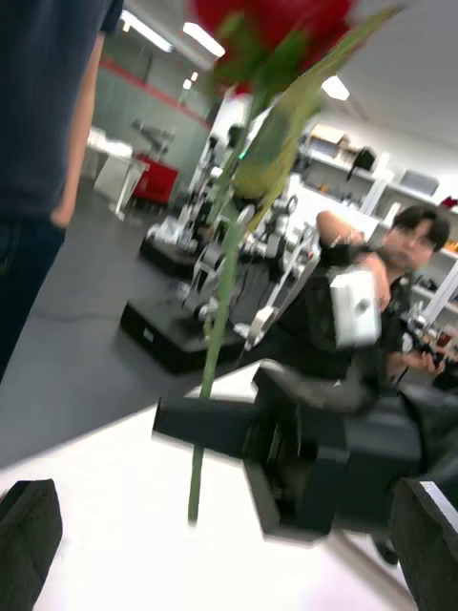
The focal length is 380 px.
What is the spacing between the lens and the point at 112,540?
426 mm

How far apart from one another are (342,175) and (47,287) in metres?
3.82

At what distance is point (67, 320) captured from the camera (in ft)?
7.50

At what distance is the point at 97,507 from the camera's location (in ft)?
1.50

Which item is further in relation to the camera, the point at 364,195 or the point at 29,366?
the point at 364,195

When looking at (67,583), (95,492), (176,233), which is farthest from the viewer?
(176,233)

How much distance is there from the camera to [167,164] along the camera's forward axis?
5410 mm

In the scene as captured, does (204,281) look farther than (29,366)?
Yes

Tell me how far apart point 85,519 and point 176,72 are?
572.2cm

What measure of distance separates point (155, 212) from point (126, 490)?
548.3cm

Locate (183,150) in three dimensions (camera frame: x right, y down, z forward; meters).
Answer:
(-0.625, -2.249, 5.392)

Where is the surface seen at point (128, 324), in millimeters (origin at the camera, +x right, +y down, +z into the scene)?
(-635, 118, 2415)

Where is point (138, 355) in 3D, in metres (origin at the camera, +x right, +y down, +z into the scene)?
(-0.532, 0.301, 2.261)

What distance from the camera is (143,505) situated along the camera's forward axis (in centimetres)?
48.5

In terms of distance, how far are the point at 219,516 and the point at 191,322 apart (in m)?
2.03

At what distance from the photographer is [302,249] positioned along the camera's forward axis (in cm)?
292.5

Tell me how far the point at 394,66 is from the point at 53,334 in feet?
13.18

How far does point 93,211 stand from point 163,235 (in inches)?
47.02

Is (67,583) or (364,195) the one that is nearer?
(67,583)

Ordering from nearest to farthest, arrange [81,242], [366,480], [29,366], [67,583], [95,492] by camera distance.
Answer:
1. [366,480]
2. [67,583]
3. [95,492]
4. [29,366]
5. [81,242]

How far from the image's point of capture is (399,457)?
0.634 ft

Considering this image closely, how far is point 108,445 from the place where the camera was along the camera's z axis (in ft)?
1.81

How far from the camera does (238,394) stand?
2.733 ft
